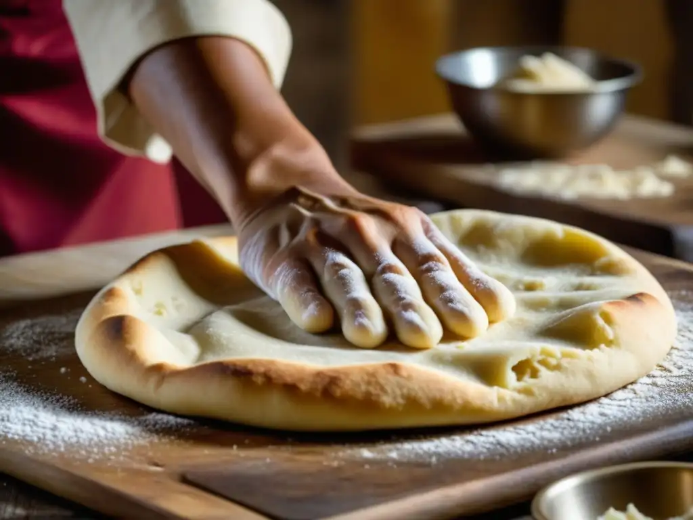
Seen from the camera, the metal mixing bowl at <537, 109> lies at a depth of 146.9 cm.
